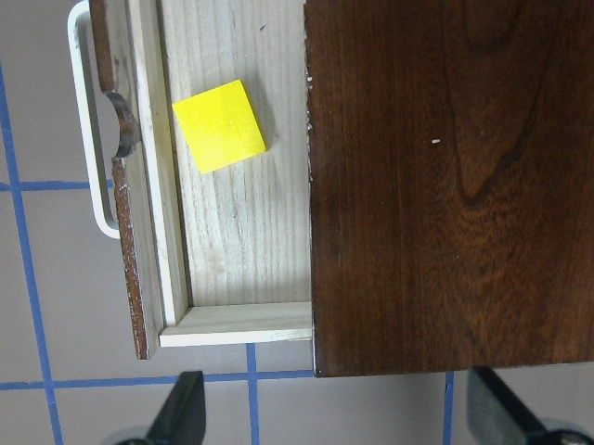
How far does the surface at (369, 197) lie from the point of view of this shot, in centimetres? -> Roughly 26.1 centimetres from the viewpoint.
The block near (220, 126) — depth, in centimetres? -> The camera is 28.7 centimetres from the block near (220, 126).
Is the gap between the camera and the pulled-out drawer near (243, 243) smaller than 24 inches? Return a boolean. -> True
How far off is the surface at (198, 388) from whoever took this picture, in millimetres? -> 137 millimetres.
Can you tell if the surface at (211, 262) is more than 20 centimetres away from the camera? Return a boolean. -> True
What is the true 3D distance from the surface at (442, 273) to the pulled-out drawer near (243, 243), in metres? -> About 0.160 metres, straight-line.
